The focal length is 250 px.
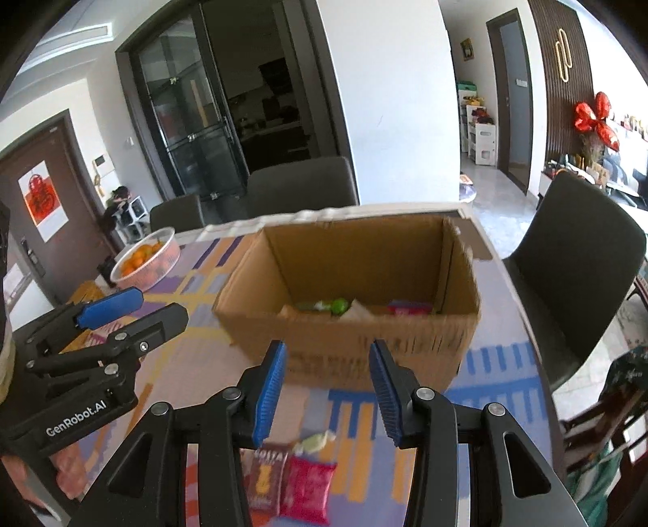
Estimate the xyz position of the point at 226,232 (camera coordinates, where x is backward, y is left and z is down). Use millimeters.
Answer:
(-706, 309, -140)

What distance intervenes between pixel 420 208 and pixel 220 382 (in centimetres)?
57.7

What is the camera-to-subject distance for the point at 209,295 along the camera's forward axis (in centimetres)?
49.0

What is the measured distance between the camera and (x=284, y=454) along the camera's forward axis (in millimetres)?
230

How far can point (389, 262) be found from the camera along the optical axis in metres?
0.314

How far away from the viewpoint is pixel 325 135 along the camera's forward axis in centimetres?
135.3

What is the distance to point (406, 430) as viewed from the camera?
0.063 metres

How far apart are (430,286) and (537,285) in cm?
54.1

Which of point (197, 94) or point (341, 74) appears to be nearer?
point (341, 74)

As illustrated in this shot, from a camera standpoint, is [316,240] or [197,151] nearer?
[316,240]

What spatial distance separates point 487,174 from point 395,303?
3217mm

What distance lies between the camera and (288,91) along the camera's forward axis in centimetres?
275.9

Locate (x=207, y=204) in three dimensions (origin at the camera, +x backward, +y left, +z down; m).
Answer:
(-1.798, 0.977, -0.605)

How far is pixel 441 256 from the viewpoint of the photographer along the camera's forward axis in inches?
11.30

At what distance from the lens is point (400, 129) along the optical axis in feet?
3.581

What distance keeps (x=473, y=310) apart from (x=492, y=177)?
10.562ft

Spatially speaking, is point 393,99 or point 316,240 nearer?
point 316,240
